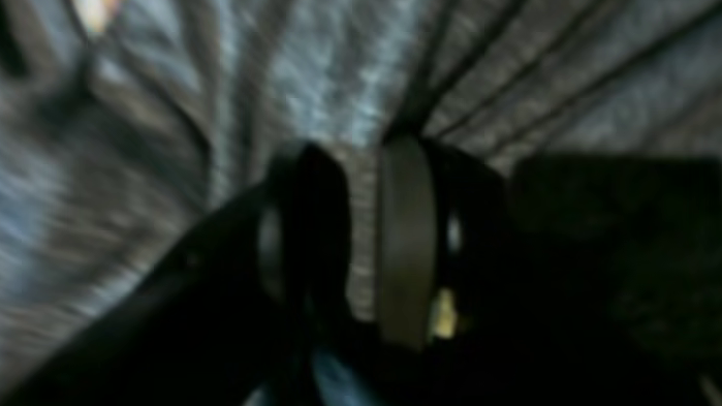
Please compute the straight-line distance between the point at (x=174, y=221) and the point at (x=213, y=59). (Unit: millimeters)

I'd say 43 millimeters.

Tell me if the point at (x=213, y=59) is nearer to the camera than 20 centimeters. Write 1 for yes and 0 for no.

1

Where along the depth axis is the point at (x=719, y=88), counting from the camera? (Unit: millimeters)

That's 120 millimeters.

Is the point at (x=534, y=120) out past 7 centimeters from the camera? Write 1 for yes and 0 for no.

1

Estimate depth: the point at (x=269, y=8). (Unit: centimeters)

Depth: 14.0 centimeters.

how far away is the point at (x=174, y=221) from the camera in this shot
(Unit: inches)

5.9 inches, roughly.

